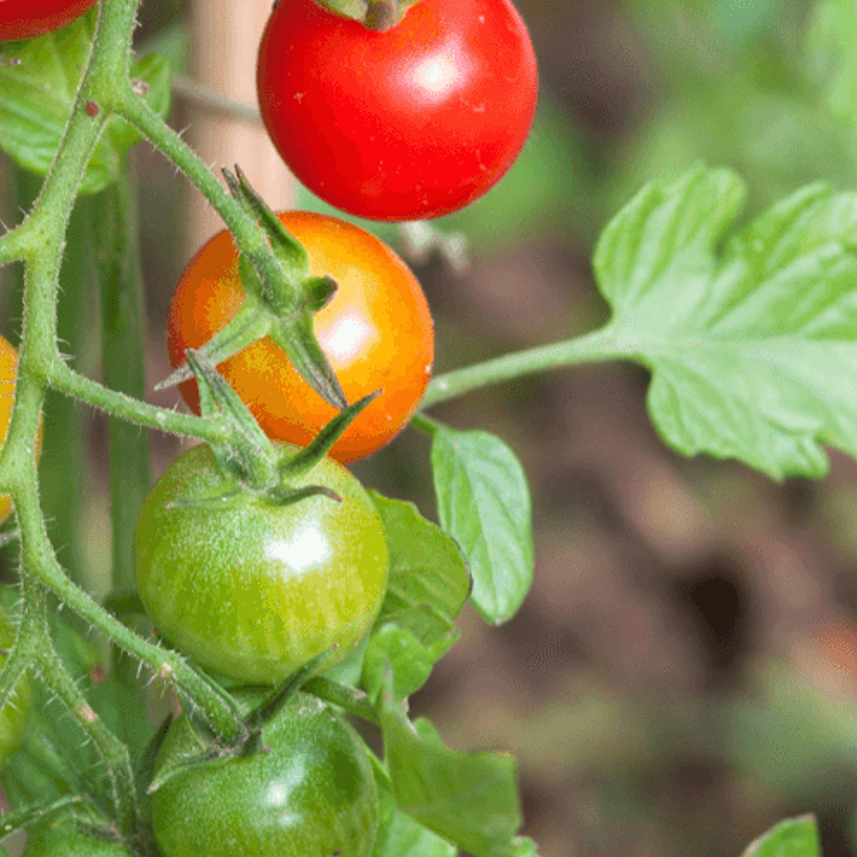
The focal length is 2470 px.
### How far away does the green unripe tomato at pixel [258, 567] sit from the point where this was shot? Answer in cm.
The green unripe tomato at pixel [258, 567] is at a depth of 21.8 cm.

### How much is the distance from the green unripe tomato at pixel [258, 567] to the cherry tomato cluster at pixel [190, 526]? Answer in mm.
The actual distance between the green unripe tomato at pixel [258, 567] and the cherry tomato cluster at pixel [190, 526] is close to 8 mm.

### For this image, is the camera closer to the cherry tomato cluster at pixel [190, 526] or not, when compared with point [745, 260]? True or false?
true

